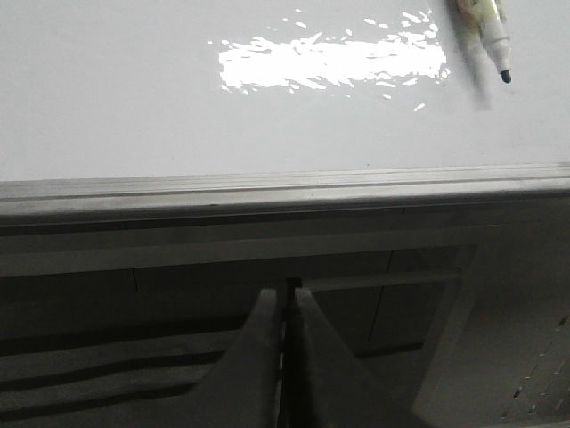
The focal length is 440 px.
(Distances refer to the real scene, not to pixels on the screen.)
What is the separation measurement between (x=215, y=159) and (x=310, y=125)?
5.9 cm

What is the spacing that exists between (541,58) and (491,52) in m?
0.046

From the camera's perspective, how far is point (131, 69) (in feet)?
0.796

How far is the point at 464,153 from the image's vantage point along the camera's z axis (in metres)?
0.268

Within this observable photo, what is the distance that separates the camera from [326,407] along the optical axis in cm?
6.5

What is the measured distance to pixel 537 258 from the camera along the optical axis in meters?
0.385

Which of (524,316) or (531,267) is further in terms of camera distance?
(524,316)

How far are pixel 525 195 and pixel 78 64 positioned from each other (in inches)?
10.61

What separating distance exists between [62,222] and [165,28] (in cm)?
12.0

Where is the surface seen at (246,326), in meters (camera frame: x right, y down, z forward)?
(-0.008, 0.027, 0.091)

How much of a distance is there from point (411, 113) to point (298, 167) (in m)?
0.079

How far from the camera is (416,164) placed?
10.31 inches

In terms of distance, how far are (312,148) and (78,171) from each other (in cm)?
12.5

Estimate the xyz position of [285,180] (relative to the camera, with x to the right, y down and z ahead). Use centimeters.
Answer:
(0.0, -0.9, 24.3)

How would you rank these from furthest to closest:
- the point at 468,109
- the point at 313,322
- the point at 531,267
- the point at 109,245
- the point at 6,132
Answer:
the point at 531,267
the point at 468,109
the point at 109,245
the point at 6,132
the point at 313,322

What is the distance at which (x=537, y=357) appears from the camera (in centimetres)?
49.7

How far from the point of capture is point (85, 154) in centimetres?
23.0

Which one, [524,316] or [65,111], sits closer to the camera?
[65,111]

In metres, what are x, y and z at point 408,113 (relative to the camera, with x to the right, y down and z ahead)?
(0.074, -0.050, 0.267)

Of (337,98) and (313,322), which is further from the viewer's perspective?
(337,98)

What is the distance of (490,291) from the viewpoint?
40.0 centimetres

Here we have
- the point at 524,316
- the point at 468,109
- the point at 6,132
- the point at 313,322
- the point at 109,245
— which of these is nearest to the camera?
the point at 313,322

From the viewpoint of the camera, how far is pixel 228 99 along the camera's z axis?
0.816 feet
